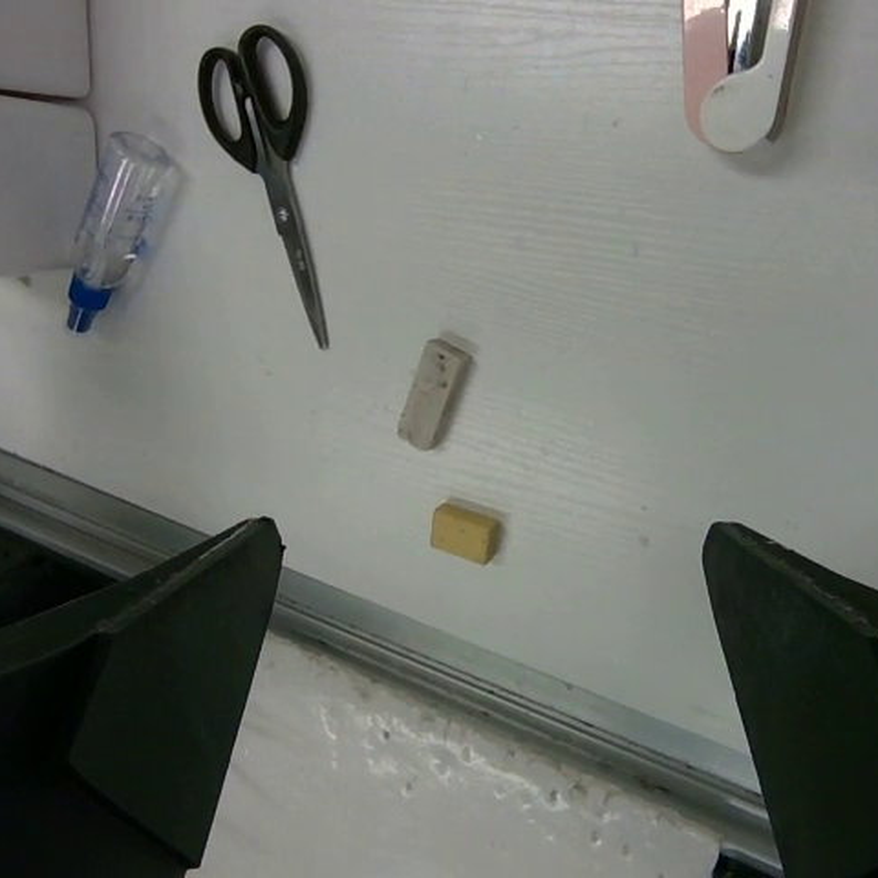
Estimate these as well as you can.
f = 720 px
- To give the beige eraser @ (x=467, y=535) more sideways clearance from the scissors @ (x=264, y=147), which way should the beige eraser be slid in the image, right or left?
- Right
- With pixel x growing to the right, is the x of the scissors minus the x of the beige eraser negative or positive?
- Negative
